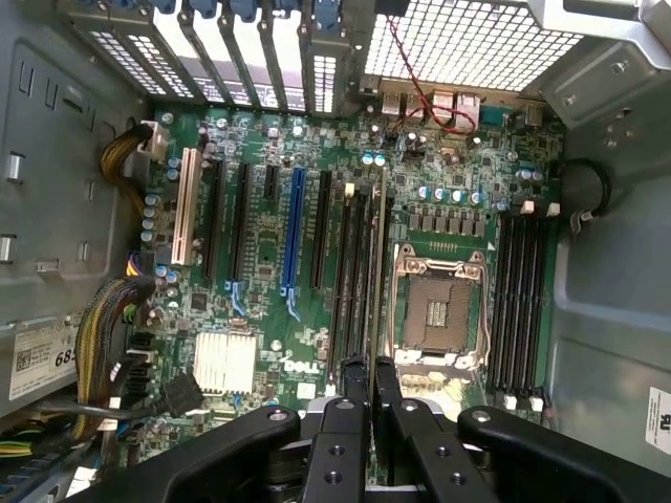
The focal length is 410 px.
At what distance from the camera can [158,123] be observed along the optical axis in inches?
12.36

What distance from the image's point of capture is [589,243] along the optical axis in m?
0.292

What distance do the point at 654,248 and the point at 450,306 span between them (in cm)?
13.4

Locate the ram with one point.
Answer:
(376, 263)

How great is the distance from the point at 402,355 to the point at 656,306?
0.533 feet

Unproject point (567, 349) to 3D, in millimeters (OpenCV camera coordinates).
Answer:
(171, 69, 301)

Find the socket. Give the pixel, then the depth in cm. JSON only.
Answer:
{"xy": [437, 309], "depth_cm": 31.8}

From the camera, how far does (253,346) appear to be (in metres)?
0.307

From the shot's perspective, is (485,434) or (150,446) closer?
(485,434)

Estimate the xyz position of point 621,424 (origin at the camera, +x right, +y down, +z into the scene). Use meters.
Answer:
(0.170, 0.100, 0.242)

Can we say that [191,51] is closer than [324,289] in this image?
Yes

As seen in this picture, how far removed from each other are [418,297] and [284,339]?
0.353 feet

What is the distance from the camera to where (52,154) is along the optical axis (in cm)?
21.5

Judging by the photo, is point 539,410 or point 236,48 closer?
point 236,48

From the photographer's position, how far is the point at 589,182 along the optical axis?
11.46 inches

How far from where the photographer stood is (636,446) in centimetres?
22.9

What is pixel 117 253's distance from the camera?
292 mm

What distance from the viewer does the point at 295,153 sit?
0.319m

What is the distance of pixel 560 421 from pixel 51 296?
344 mm
